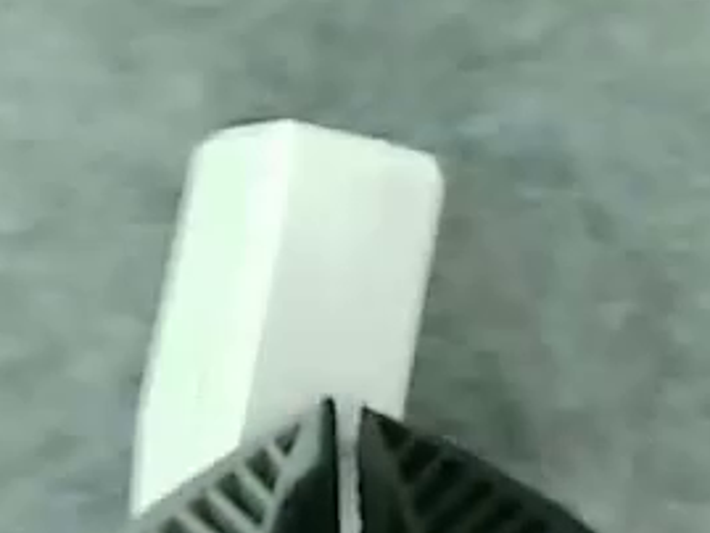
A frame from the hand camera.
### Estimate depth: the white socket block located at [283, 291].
4.9 inches

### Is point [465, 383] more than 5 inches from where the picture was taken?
yes

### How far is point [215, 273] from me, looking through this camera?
5.3 inches

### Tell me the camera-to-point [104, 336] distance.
5.8 inches

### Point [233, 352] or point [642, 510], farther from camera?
point [642, 510]

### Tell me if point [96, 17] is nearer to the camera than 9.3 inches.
yes

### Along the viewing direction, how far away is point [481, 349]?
6.2 inches

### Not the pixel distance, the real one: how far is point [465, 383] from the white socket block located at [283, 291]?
1.6 inches

